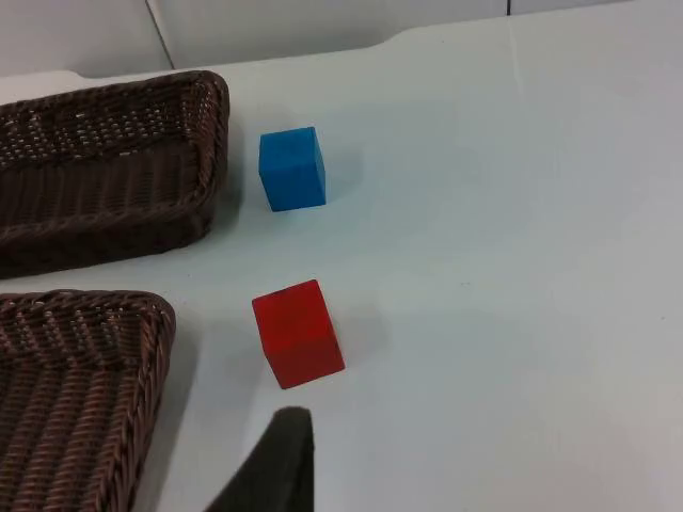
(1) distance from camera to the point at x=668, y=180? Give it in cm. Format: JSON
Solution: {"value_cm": 52.6}
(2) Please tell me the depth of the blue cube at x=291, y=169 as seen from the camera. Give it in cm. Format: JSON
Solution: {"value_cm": 54.0}
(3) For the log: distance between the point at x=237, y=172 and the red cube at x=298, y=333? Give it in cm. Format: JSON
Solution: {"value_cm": 24.8}
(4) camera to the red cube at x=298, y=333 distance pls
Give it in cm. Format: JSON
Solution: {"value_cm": 42.9}
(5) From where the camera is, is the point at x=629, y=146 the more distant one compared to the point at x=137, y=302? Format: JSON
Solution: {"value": true}
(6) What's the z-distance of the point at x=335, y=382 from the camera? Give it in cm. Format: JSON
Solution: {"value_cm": 45.6}
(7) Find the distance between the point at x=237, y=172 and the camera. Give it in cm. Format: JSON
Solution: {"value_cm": 62.3}
